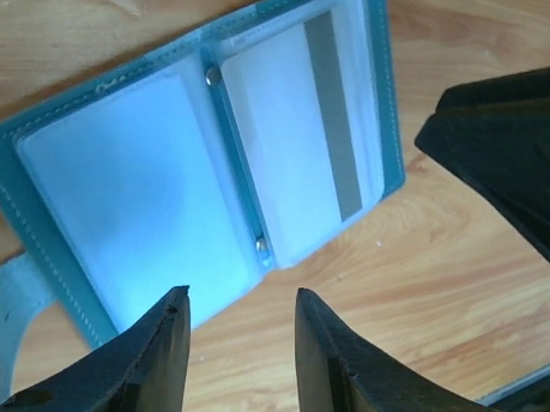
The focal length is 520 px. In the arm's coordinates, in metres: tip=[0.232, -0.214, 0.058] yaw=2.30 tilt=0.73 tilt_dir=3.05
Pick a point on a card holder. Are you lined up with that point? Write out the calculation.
Card holder: pixel (181, 176)
Where the gripper would land if lowered straight down: (173, 242)
Error right in the picture: about 0.004 m
Error up in the picture: about 0.023 m
Picture right, in the arm's axes = (cos(yaw), sin(yaw)) = (cos(2.30), sin(2.30)) = (-0.666, 0.746)
Picture up, in the arm's axes = (-sin(yaw), cos(yaw)) = (-0.746, -0.666)
Move = error right * picture right + error up * picture up = 0.004 * (-0.666, 0.746) + 0.023 * (-0.746, -0.666) = (-0.020, -0.012) m
Target = tip + move = (0.232, -0.214) + (-0.020, -0.012) = (0.212, -0.226) m
Length of the move = sqrt((-0.020)^2 + (-0.012)^2) = 0.023 m
Lined up (within 0.02 m)? 0.023 >= 0.02, so no
